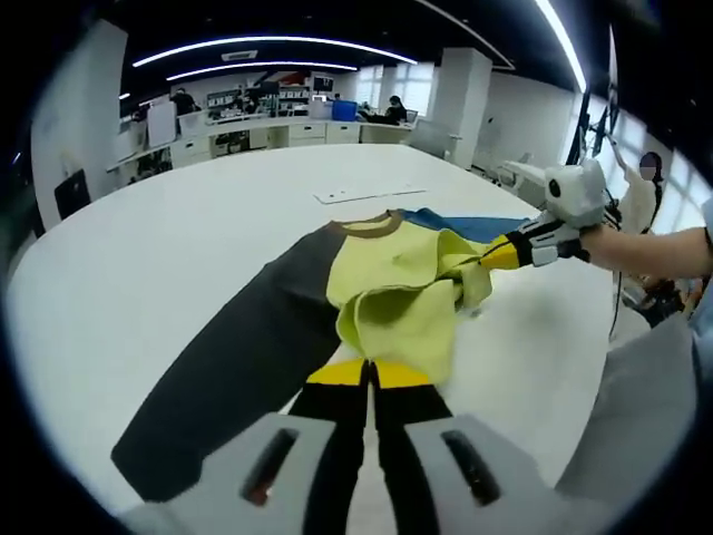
the spot at pixel <388, 372> vs the spot at pixel <543, 383> nearer camera: The spot at pixel <388, 372>.
the spot at pixel <543, 383> to the spot at pixel <388, 372> dist: 23.3 cm.
nearest pick (the spot at pixel <304, 219>, the spot at pixel <557, 181>): The spot at pixel <557, 181>.
the spot at pixel <328, 385> depth value: 8.7 cm.
the spot at pixel <248, 269> observed depth: 28.7 cm.
the spot at pixel <363, 258> range from camera: 31.5 cm.
spatial distance the spot at pixel <557, 181> to the spot at pixel <363, 258>: 27.8 cm.
